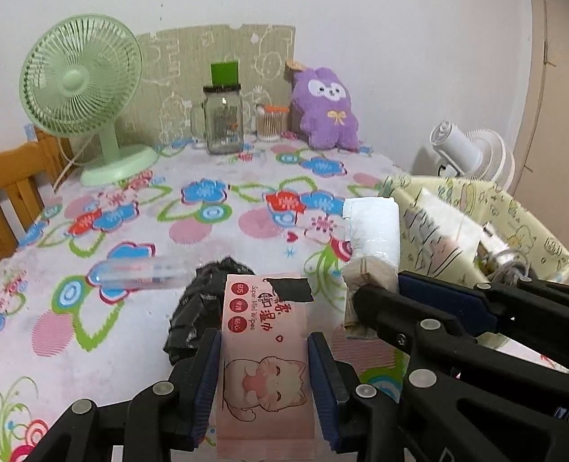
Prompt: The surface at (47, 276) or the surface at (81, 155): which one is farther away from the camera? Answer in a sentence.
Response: The surface at (81, 155) is more distant.

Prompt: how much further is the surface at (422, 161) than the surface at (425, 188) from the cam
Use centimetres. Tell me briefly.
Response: 62.4 cm behind.

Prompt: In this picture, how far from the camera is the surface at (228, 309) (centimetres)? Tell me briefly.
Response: 12.2 cm.

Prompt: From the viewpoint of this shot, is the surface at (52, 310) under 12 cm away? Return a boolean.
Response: false

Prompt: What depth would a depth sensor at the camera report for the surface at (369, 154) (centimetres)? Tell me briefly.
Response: Estimated at 57.6 cm.

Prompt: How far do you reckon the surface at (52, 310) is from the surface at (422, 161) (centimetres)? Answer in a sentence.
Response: That's roughly 102.6 cm.

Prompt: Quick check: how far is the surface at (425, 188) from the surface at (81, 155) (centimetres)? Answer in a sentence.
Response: I'd say 70.4 cm.

